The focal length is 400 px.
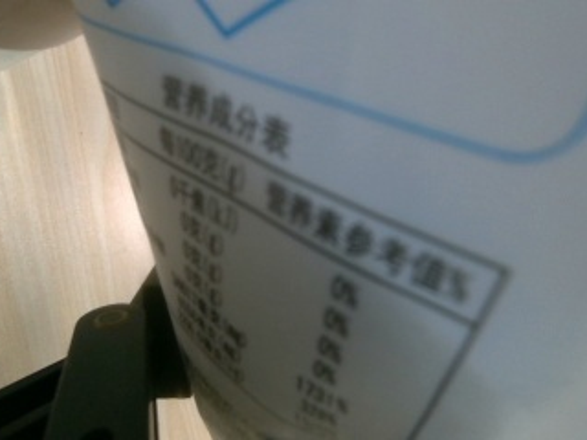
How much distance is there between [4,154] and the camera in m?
0.13

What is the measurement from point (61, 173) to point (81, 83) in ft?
0.15

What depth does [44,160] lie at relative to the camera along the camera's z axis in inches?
5.65

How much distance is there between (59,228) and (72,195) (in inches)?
0.62

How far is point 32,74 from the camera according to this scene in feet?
0.48

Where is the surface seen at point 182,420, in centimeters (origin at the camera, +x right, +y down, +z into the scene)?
(-5.3, 9.5, 18.5)

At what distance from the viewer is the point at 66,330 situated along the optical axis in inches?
5.41

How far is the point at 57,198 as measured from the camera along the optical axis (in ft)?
0.48

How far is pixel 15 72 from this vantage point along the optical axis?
0.456ft

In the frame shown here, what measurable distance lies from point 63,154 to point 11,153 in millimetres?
22

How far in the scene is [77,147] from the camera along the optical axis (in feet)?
0.53

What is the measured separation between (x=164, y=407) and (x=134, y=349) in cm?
12.7

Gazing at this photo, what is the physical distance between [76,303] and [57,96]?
0.273 feet

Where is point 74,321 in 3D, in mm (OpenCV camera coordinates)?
(-80, 37, 141)

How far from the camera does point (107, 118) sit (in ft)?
0.59

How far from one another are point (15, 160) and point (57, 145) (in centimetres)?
2.1

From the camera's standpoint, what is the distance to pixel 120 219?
0.17 metres

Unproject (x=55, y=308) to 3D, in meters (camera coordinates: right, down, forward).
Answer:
(-0.084, 0.031, 0.136)
